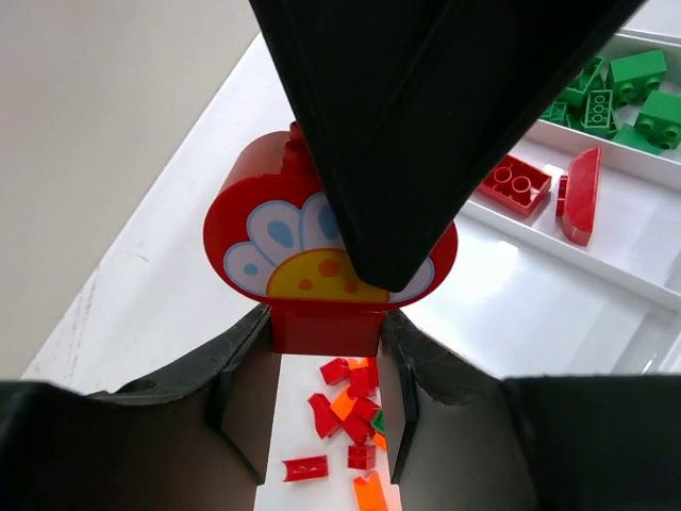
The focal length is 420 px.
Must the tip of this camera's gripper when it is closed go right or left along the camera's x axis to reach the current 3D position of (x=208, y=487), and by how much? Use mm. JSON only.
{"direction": "left", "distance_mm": 18}

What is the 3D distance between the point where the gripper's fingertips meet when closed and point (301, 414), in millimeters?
239

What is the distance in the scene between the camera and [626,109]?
315mm

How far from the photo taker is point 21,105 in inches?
15.20

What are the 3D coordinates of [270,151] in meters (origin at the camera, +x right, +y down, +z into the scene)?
(-0.018, -0.027, 0.103)

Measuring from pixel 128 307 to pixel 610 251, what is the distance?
0.481 m

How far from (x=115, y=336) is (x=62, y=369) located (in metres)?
0.088

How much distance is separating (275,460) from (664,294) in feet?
1.030

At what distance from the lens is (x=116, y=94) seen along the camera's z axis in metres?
0.442

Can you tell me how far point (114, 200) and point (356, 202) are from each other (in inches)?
19.72

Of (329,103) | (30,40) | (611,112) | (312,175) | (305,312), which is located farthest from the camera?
(30,40)

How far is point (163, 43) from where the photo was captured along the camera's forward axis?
0.454 m

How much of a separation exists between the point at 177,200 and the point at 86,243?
0.393 ft

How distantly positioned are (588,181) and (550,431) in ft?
1.002

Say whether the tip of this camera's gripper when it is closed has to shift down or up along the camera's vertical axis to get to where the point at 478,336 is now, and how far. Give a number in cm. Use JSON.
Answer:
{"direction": "down", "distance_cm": 4.1}

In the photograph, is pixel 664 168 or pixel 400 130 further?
pixel 664 168

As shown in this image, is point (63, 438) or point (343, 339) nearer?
point (63, 438)

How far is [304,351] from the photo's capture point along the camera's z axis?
12.7 centimetres

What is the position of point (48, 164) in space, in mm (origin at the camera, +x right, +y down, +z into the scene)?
(-305, -100, 425)

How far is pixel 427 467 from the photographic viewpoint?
0.063 m

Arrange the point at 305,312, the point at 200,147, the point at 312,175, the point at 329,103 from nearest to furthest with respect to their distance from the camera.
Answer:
the point at 329,103, the point at 312,175, the point at 305,312, the point at 200,147

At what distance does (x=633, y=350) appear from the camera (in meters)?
0.275

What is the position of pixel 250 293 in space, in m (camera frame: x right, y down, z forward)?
(-0.025, 0.008, 0.110)

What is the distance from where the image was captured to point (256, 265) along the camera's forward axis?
0.105 meters

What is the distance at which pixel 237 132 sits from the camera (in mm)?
495

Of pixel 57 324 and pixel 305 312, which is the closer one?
pixel 305 312

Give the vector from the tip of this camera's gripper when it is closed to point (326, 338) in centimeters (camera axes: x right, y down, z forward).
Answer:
(0.1, 0.7, -2.5)
